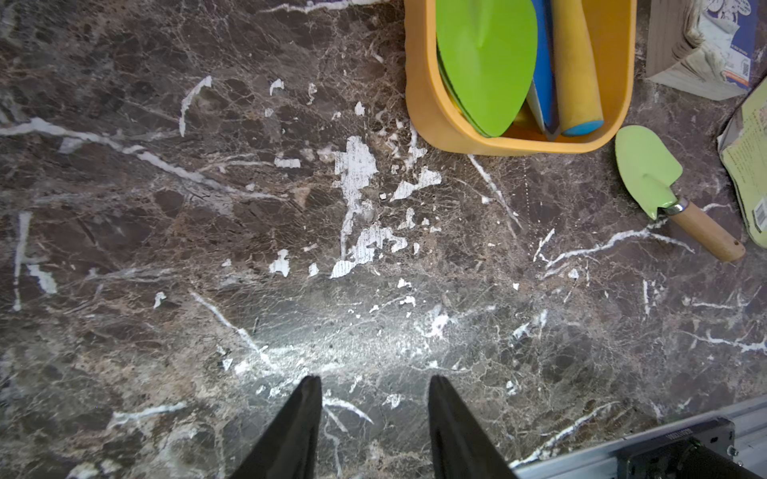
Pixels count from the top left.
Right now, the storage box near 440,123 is 0.149 m from the gripper tips.
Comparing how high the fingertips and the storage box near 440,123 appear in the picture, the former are lower.
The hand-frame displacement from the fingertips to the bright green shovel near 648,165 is 0.301 m to the right, 0.022 m up and 0.235 m forward.
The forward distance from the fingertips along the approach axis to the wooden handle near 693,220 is 0.202 m.
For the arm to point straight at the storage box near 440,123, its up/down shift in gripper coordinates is 0.071 m up.
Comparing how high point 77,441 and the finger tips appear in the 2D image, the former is lower.
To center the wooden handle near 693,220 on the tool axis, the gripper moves 0.341 m to the right and 0.026 m down.
